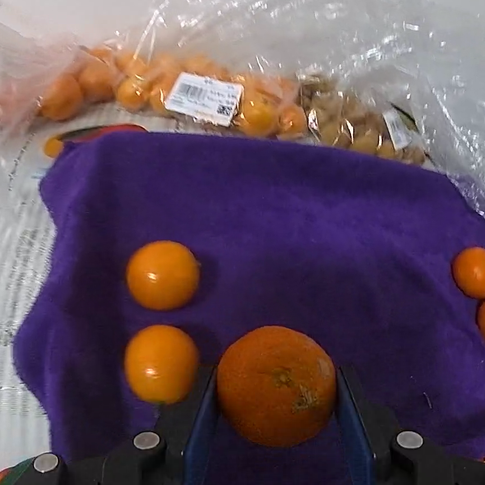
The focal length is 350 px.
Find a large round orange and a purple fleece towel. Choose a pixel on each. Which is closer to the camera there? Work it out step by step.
Large round orange: at (277, 385), depth ≈ 9.9 cm
Purple fleece towel: at (282, 213), depth ≈ 22.4 cm
Depths: 9.9 < 22.4
Closer: large round orange
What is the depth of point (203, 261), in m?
0.187
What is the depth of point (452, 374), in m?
0.193
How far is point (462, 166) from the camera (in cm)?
25.9
